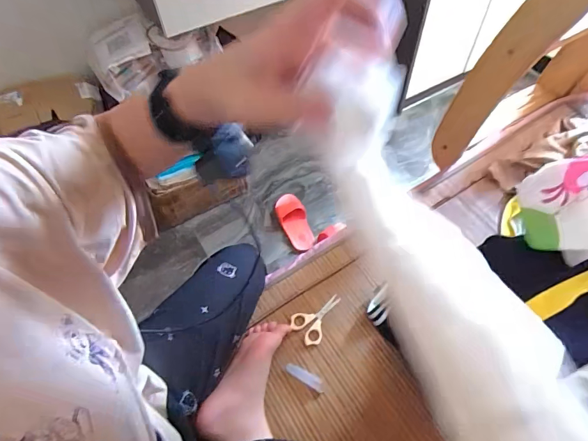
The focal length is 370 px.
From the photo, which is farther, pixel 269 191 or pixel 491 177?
pixel 269 191

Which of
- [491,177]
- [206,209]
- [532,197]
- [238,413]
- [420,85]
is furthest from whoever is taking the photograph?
[420,85]

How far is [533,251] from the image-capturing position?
662 millimetres

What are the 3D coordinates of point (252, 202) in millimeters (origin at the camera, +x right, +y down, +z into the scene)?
(-152, -66, 1335)

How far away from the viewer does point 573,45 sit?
94.5cm

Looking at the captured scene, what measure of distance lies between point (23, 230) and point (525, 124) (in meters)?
1.099

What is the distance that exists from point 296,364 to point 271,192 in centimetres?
83.2

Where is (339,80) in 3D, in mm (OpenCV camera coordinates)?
(21, -66, 172)

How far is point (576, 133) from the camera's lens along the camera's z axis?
2.879 ft

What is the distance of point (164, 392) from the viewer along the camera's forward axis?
531mm

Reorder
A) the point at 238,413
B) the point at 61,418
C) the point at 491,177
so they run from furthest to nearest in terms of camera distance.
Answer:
the point at 491,177 → the point at 238,413 → the point at 61,418

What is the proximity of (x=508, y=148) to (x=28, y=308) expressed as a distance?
0.987 m

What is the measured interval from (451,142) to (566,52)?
0.399 m

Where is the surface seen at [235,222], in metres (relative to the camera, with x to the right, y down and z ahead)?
(-0.208, 0.006, 1.310)

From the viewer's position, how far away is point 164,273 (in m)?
1.192

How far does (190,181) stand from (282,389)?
74.6 cm

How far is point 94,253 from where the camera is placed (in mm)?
341

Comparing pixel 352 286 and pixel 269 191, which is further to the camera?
pixel 269 191

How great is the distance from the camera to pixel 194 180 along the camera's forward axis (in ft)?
3.873

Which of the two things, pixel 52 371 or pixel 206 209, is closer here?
pixel 52 371

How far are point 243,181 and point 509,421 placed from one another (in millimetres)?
1259

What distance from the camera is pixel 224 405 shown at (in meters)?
0.588

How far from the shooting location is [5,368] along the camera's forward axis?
218 mm
